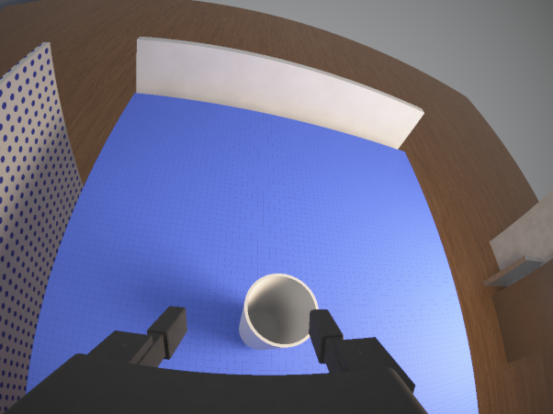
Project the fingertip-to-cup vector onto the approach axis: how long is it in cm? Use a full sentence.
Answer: Ignoring sideways offset, the cup is ahead of the fingertips along the gripper's axis by 20.6 cm.
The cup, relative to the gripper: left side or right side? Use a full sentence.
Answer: To center on the cup, the arm must translate right.
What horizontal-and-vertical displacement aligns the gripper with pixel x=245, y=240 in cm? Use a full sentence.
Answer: Getting the TCP in line with pixel x=245, y=240 takes 1.8 cm left and 0.8 cm up.
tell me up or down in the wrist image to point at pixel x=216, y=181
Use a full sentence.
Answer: As shown by the wrist cam, the gripper reaches pixel x=216, y=181 in aim by moving up.
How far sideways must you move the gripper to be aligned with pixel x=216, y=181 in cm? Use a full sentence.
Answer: Laterally, pixel x=216, y=181 lies away from the gripper tips by 7.0 cm left.
